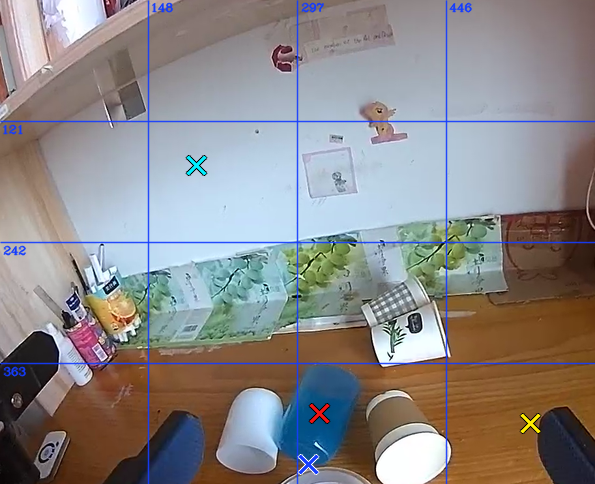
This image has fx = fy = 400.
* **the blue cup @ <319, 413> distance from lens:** 38.6 centimeters
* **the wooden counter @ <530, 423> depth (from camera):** 33.5 centimeters
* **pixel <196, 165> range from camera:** 62.6 centimeters
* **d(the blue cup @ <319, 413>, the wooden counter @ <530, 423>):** 22.3 centimeters
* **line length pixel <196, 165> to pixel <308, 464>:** 46.2 centimeters
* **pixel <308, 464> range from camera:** 38.6 centimeters
